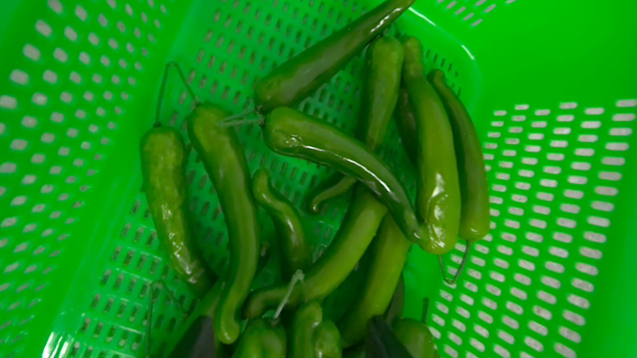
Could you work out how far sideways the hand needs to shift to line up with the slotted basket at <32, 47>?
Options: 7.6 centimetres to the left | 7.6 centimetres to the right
7.6 centimetres to the left
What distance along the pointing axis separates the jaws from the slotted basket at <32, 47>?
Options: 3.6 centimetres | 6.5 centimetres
3.6 centimetres
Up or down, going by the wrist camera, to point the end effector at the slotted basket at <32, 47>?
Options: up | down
up
